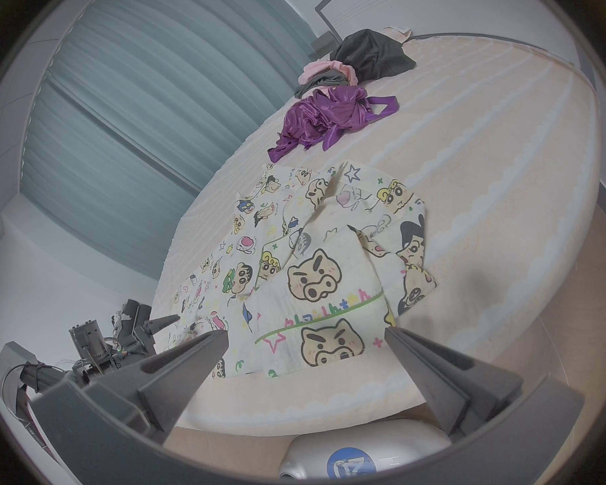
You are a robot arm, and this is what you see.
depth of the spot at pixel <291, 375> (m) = 0.15
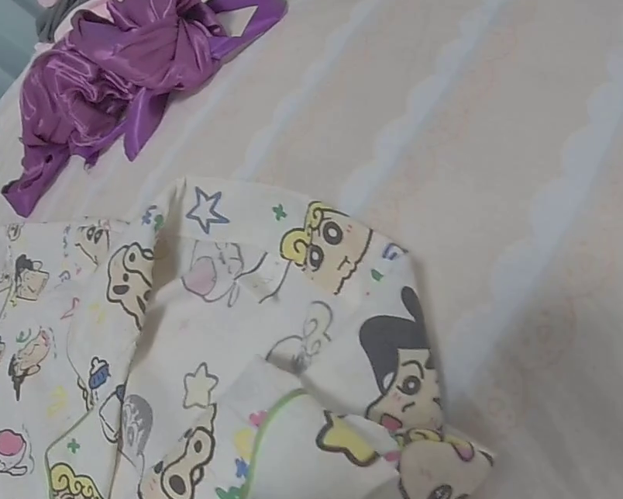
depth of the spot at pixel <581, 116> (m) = 0.15
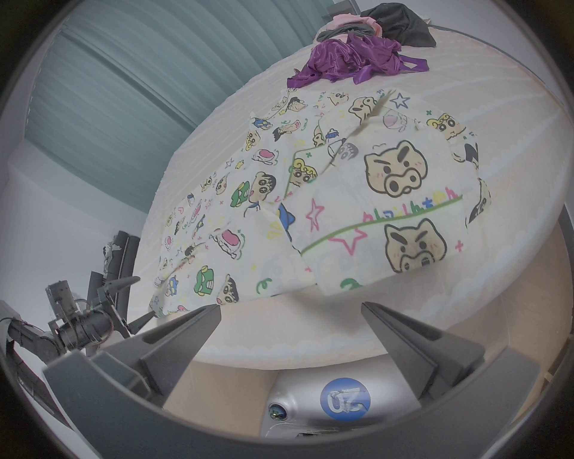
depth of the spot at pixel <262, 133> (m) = 0.29
